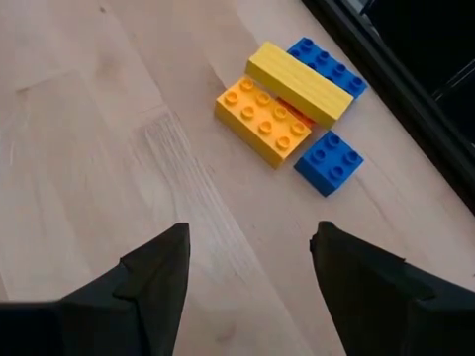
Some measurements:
### How wide is the blue block at (330, 162) where the fingers would close on it?
A) 2cm
B) 7cm
C) 13cm
D) 4cm
D)

### So how long's the yellow brick at (254, 115)?
A) 4cm
B) 6cm
C) 2cm
D) 3cm
B)

### Could you tell me whether the yellow brick at (254, 115) would fit into a gap 8cm wide?
A) No
B) Yes
B)

### Tell me the distance between the yellow brick at (254, 115) and the blue block at (330, 162).
A) 23cm
B) 3cm
C) 12cm
D) 6cm
D)

